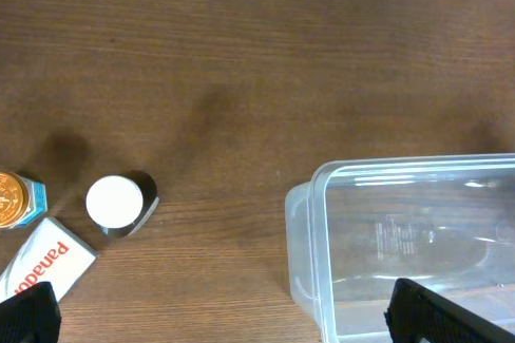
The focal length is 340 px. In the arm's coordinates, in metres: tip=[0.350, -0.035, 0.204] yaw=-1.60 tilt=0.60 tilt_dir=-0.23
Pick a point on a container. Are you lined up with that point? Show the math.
Container: at (6, 199)
Where the gripper would land if lowered vertically: (192, 247)
Error right in the image ≈ -0.133 m
Error up in the image ≈ 0.035 m
Image right, in the arm's axes = (cos(yaw), sin(yaw)) = (cos(-1.60), sin(-1.60)) = (-0.029, -1.000)
Image up, in the arm's axes = (-sin(yaw), cos(yaw)) = (1.000, -0.029)
Move = error right * image right + error up * image up = -0.133 * (-0.029, -1.000) + 0.035 * (1.000, -0.029) = (0.039, 0.132) m
Target = tip + move = (0.350, -0.035) + (0.039, 0.132) = (0.389, 0.097) m
Distance to move = sqrt(0.039^2 + 0.132^2) = 0.138 m
Lined up (within 0.02 m)? 0.138 >= 0.02, so no
